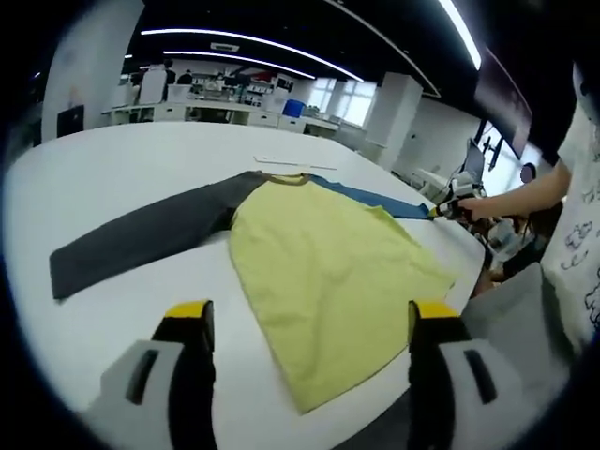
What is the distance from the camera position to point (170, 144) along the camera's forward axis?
0.48m

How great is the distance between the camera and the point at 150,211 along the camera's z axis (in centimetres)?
23.2

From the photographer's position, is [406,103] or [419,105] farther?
[419,105]

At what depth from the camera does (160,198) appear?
27.0cm

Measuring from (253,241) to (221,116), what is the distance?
343.3 centimetres

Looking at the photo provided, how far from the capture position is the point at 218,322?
0.15 meters

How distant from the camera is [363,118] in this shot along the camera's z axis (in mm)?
5145

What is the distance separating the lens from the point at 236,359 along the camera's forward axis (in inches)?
5.12

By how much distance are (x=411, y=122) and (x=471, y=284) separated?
512.0 cm

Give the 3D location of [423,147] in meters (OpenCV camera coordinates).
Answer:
(3.093, -1.944, 4.437)

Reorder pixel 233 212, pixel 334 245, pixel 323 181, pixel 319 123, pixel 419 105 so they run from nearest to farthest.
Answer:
pixel 233 212 < pixel 334 245 < pixel 323 181 < pixel 319 123 < pixel 419 105

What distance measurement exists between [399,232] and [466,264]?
9.44 inches

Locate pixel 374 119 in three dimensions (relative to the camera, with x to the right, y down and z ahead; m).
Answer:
(1.650, -2.506, 4.306)

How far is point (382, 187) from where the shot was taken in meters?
0.69

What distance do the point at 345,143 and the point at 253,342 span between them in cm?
291.9

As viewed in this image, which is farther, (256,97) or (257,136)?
(256,97)

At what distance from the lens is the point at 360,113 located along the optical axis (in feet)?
17.02
